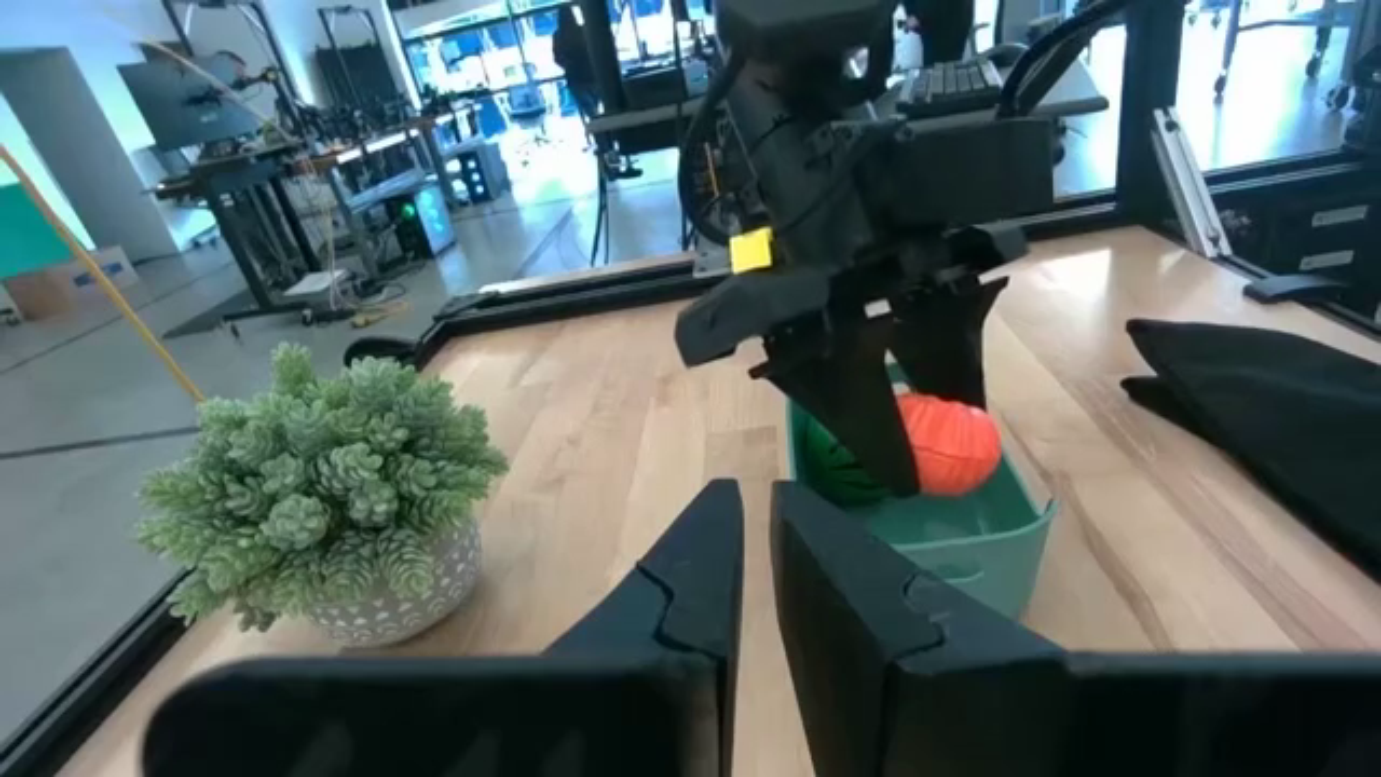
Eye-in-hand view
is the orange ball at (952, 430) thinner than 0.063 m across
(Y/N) Y
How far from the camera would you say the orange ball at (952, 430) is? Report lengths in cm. ~25.9 cm
